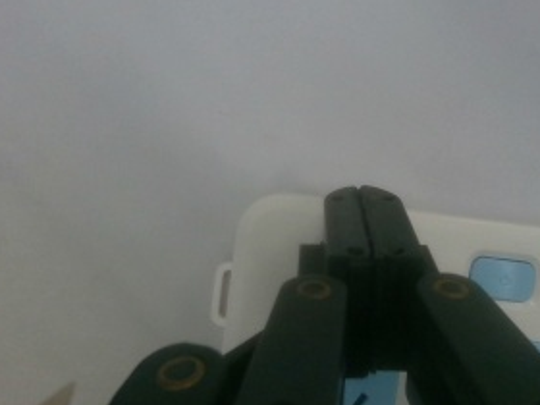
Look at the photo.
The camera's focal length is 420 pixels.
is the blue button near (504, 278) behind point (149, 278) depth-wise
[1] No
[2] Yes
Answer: [1] No
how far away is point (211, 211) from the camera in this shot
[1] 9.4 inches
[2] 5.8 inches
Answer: [2] 5.8 inches
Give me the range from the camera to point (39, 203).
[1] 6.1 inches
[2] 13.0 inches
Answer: [1] 6.1 inches
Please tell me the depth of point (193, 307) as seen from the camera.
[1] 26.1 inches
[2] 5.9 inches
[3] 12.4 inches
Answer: [2] 5.9 inches
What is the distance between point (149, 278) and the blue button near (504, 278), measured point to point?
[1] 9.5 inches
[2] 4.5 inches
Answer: [2] 4.5 inches
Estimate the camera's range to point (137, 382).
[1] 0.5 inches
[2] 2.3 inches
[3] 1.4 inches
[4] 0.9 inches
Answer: [2] 2.3 inches
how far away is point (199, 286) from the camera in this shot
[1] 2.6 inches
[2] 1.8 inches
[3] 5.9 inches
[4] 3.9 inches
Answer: [3] 5.9 inches
